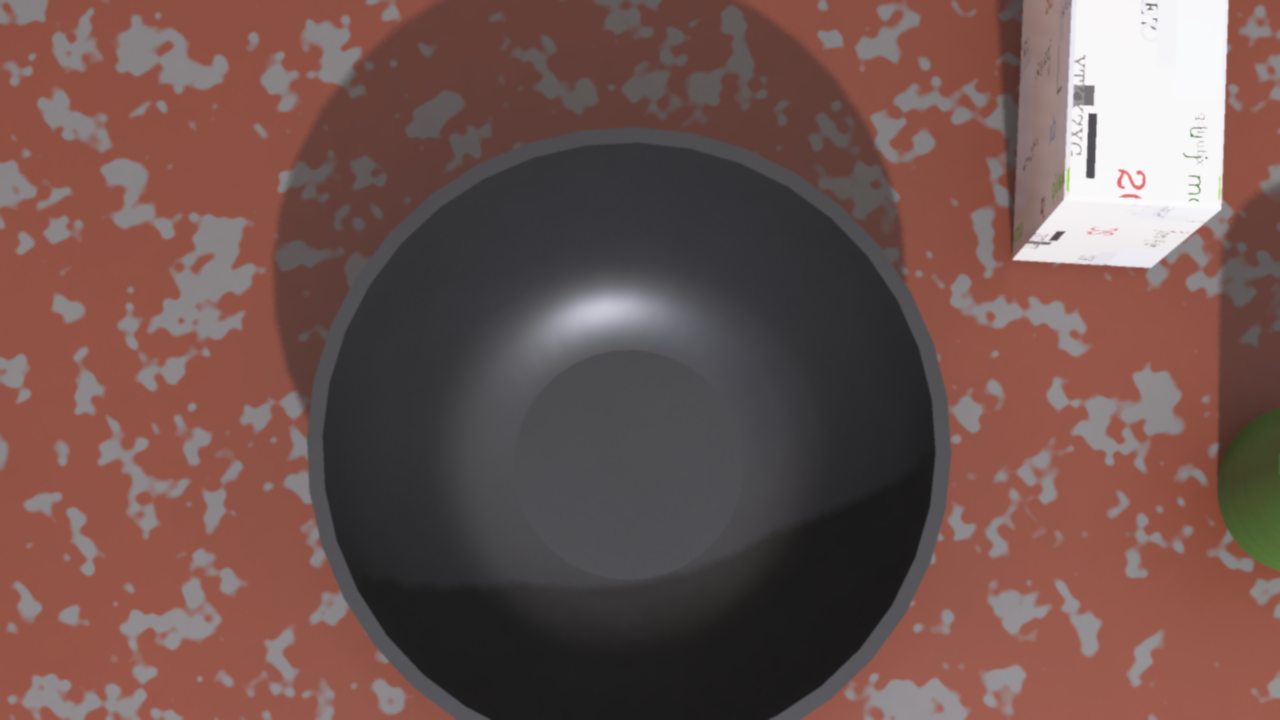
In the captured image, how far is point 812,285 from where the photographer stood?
0.585 m

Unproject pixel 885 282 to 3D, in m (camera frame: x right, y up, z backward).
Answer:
(0.047, 0.015, -0.559)

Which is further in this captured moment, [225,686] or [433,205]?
[225,686]

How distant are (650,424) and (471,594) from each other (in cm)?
5.2

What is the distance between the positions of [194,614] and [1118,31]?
0.222 m

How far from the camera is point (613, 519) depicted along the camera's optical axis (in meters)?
0.600

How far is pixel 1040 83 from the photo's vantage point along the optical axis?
581 mm

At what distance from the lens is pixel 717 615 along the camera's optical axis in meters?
0.594

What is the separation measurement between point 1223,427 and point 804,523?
0.299 feet

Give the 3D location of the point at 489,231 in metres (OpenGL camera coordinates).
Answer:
(-0.030, 0.026, -0.582)

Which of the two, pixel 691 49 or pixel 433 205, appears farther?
pixel 691 49

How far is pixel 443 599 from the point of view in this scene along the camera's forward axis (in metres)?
0.583

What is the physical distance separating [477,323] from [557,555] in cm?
5.1

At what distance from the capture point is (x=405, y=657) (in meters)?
0.550

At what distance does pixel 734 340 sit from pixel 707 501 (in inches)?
1.33

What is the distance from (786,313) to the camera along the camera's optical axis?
59.4 cm

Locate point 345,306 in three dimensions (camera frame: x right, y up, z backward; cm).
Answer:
(-5.6, 1.0, -55.8)

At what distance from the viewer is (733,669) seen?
22.87 inches

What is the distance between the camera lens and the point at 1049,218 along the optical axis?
0.558m

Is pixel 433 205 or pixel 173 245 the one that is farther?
pixel 173 245
